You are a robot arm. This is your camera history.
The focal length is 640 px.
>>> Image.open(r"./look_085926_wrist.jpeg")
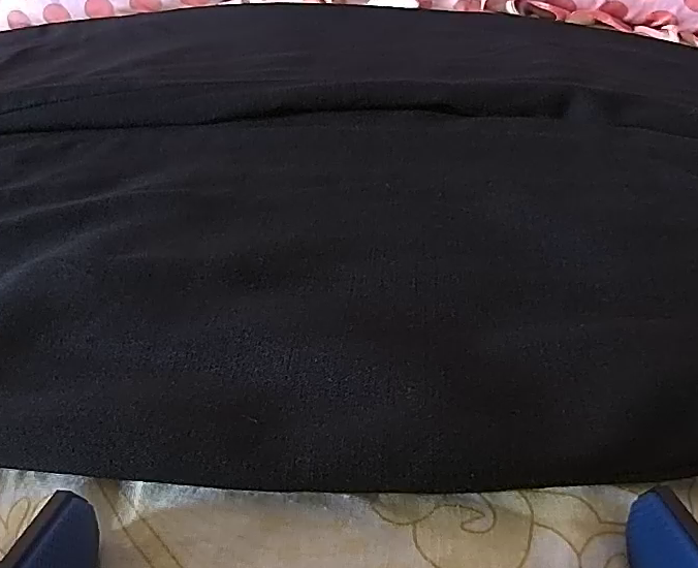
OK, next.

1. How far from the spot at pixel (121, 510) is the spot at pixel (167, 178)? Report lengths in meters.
0.139 m
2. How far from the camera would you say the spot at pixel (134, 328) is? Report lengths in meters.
0.152 m
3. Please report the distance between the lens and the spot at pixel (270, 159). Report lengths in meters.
0.229 m
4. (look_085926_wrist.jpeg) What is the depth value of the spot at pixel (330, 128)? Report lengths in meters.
0.249 m
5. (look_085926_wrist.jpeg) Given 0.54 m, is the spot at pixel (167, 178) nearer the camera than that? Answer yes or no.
yes
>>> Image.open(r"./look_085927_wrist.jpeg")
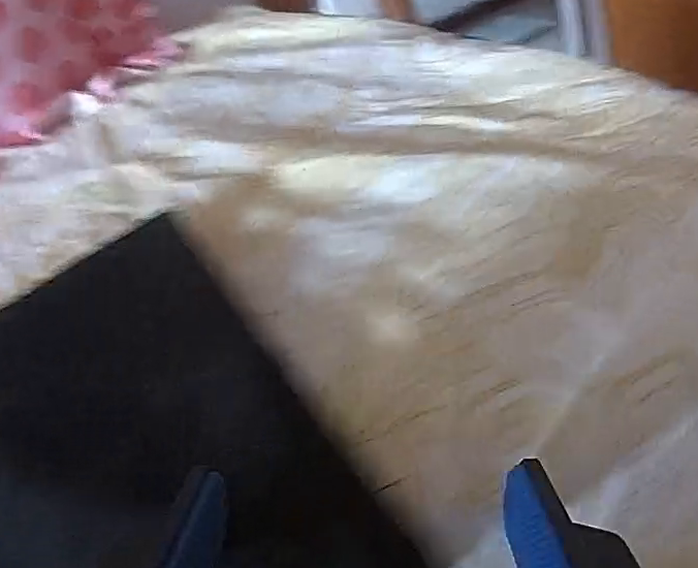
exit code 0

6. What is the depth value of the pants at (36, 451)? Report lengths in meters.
0.162 m
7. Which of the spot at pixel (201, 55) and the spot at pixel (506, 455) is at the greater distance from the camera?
the spot at pixel (201, 55)
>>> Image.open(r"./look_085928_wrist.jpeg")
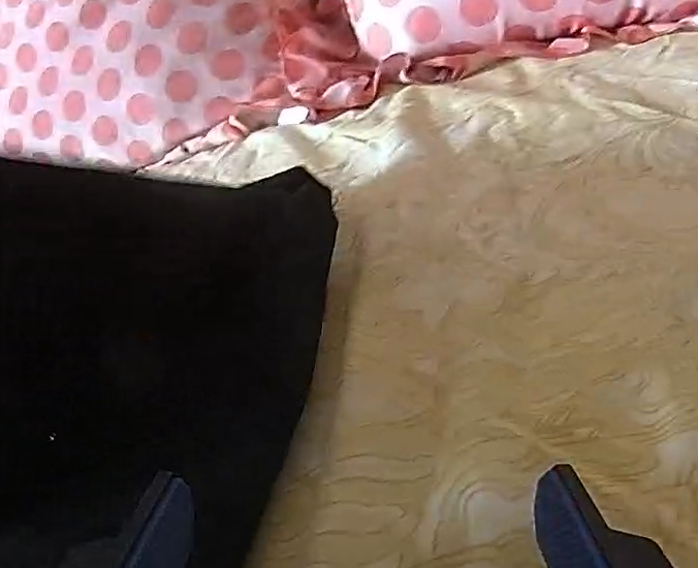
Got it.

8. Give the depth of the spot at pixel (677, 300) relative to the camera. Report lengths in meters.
0.172 m
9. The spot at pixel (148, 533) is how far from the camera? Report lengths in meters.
0.092 m
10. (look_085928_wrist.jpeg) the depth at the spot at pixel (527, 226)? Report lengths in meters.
0.236 m
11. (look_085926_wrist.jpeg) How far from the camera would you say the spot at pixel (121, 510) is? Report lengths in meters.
0.112 m
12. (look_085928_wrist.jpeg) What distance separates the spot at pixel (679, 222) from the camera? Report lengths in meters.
0.203 m
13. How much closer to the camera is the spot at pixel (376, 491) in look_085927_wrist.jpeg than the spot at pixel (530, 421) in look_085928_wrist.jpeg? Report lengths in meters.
0.021 m
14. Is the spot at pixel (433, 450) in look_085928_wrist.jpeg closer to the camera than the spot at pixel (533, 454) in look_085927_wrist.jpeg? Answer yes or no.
no
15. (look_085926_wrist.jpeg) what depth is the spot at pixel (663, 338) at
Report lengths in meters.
0.134 m
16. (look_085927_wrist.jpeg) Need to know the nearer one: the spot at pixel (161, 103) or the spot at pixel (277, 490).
the spot at pixel (277, 490)
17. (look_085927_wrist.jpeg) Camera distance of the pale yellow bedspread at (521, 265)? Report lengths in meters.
0.174 m
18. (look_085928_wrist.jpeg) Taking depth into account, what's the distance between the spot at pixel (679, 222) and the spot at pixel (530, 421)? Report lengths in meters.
0.102 m
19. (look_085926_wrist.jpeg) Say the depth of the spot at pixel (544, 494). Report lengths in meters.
0.111 m
